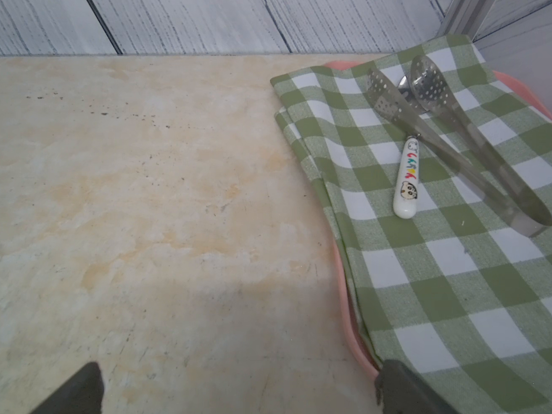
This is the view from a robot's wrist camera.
Question: How far back from the lens is the surface at (68,134)? [cm]
Answer: 24.3

Question: If I'm looking through this camera, how far away is the surface at (369,143)? [cm]
Answer: 25.1

Question: I'd like to know the distance between the surface at (369,143) and the surface at (217,168). [cm]
Answer: 13.2

Question: The surface at (107,92) is how far from the surface at (500,61)? [cm]
Answer: 44.1

Question: Determine whether the surface at (107,92) is positioned farther from the camera than the surface at (503,281). (yes/no)
Answer: yes

